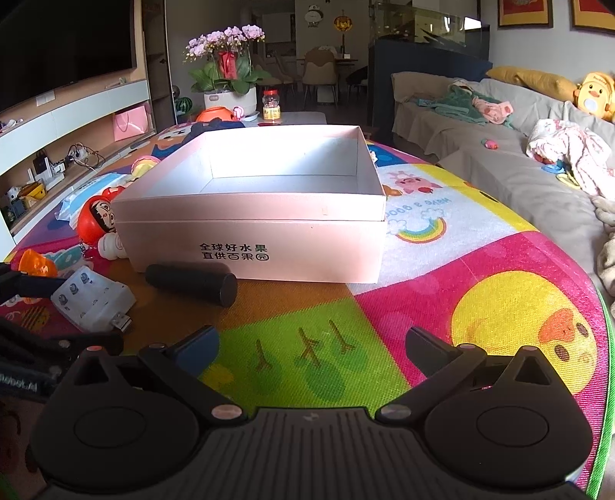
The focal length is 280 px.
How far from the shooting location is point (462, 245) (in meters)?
0.229

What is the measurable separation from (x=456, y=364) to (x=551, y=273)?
0.202m

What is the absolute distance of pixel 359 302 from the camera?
19.0cm

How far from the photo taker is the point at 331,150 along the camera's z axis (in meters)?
0.327

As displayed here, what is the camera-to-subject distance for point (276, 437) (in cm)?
4.8

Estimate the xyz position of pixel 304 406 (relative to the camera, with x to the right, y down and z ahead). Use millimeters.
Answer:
(-3, 75, 133)

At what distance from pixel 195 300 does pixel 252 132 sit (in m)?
0.220

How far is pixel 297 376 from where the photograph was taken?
148 mm

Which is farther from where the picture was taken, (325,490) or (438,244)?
(438,244)

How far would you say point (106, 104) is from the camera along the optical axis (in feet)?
4.946

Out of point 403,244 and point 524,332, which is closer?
point 524,332

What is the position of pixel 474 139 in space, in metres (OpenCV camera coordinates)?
(0.626, -0.460, 0.907)

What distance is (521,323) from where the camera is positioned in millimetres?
159

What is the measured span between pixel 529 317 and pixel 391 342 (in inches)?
4.34

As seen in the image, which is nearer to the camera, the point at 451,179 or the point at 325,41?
the point at 451,179

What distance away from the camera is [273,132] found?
0.316 m

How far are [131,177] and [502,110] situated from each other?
5.627 ft

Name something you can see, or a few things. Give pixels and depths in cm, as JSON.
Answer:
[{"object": "play mat", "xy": [442, 285], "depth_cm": 19.8}]
